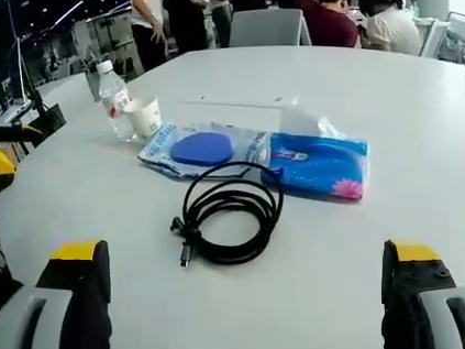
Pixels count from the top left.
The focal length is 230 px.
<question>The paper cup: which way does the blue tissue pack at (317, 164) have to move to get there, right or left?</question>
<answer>left</answer>
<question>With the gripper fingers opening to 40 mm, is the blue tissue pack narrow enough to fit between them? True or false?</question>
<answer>False.</answer>
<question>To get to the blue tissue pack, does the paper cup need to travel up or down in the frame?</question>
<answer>down</answer>
